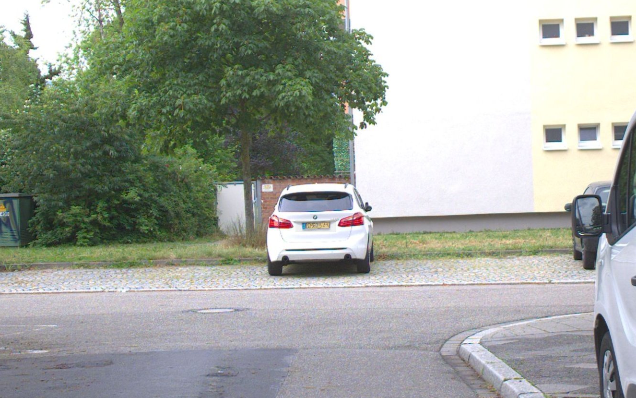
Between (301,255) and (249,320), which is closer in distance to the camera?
(249,320)

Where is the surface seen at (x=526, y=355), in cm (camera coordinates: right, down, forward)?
(179, 134, 1409)

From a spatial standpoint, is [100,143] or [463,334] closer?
[463,334]

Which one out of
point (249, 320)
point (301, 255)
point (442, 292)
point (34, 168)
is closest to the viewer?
point (249, 320)

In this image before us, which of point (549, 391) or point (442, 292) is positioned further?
point (442, 292)

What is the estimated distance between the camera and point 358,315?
19419mm

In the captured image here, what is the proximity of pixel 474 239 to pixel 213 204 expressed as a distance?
8.33 metres

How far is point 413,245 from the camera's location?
36.9 meters

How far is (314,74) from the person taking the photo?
3286 centimetres

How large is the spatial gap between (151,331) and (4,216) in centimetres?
2466

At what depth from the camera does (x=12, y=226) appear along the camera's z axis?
4215cm

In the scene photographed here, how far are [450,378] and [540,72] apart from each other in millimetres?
30854

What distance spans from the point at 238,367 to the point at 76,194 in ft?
89.5

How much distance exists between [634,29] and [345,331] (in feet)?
92.1

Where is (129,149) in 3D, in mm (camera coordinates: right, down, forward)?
(-4726, -1247, 41231)

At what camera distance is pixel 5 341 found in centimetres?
1787

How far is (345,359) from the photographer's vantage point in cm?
1475

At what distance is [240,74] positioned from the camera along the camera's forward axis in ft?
106

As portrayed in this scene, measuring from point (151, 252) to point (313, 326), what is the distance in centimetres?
1978

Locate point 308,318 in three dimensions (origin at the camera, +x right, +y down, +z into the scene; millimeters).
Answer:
(-106, 1385, 19208)

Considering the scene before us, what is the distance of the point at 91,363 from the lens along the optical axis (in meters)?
14.9

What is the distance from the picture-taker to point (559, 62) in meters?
43.6

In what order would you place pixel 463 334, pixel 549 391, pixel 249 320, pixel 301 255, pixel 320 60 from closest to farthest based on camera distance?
pixel 549 391, pixel 463 334, pixel 249 320, pixel 301 255, pixel 320 60
